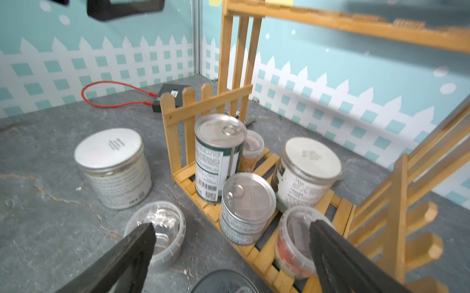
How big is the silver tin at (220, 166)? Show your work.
Actual size ≈ 13.4 cm
Edges: (220, 114), (220, 201)
Size in the image = 201 − 114 = 87 px
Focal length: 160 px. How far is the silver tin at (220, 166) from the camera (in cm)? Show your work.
Depth = focal length × actual size ÷ size in the image = 160 × 13.4 ÷ 87 = 24.6 cm
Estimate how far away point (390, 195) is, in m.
0.200
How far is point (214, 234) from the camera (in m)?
0.267
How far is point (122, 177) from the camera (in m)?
0.241
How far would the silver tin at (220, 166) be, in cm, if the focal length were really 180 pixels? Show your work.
Depth = focal length × actual size ÷ size in the image = 180 × 13.4 ÷ 87 = 27.7 cm
